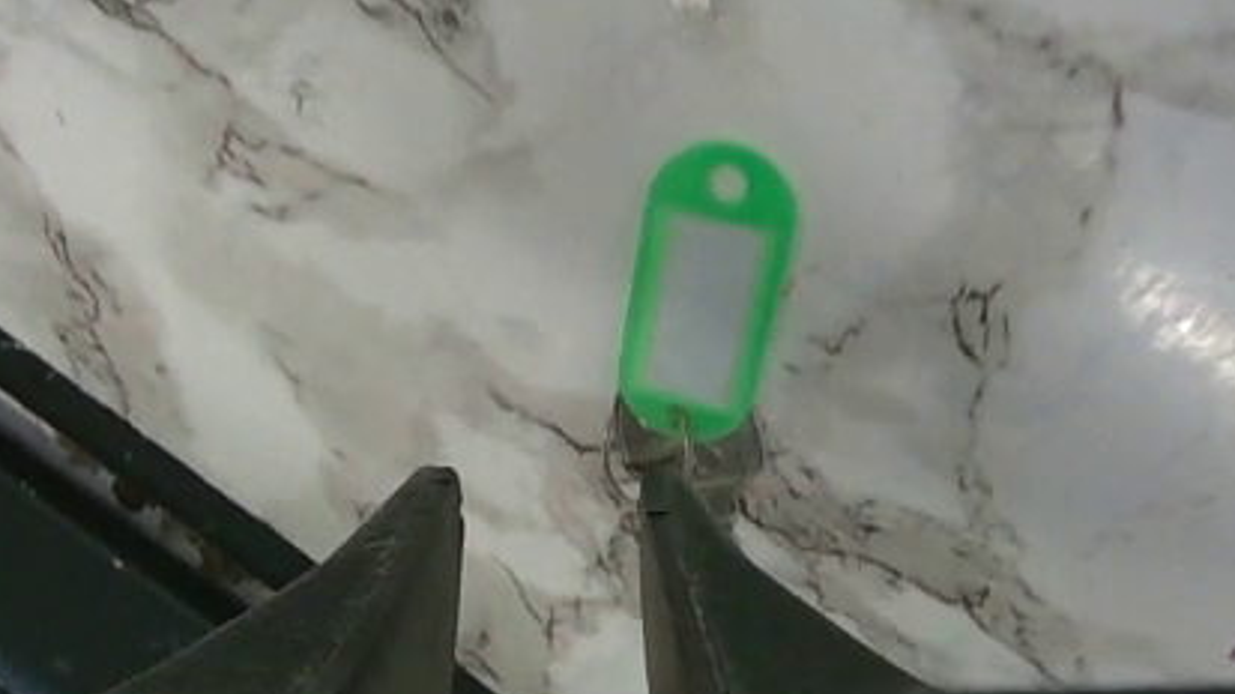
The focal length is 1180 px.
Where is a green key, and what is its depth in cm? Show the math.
Pixel: (722, 210)
Edge pixels: (635, 276), (779, 305)
Size in pixels = √((779 − 635)² + (305 − 276)²) = 147 px
Real size ≈ 2.2 cm
Depth = focal length × real size / size in pixels = 1180 × 2.2 / 147 = 17.7 cm
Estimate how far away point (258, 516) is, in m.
0.233
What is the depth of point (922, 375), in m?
0.175
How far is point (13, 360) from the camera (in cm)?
23.8
